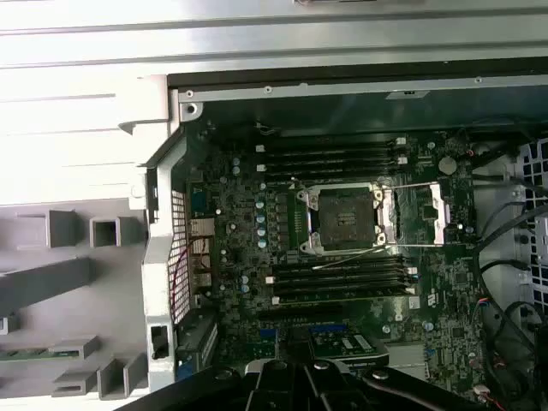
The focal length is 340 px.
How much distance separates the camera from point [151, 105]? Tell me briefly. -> Maybe 0.212 m.
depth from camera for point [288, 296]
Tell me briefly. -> Depth: 0.353 m.
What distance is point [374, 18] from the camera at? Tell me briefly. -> Roughly 0.391 m from the viewpoint.
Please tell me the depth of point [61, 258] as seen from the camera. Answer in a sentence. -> I'd say 0.370 m.
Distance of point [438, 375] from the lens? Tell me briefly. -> Around 0.361 m.
